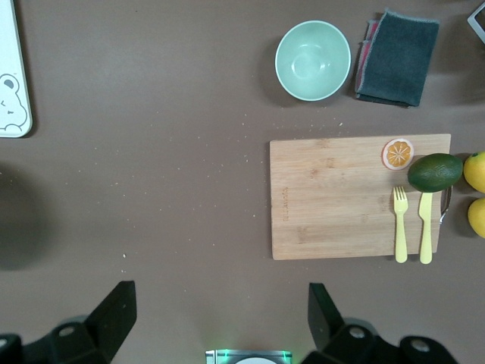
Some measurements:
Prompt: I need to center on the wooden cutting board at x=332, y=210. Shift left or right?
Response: right

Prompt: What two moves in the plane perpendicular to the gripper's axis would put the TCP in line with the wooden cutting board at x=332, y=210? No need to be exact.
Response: right by 18 centimetres / down by 4 centimetres

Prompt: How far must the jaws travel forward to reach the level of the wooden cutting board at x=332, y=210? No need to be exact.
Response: 40 centimetres

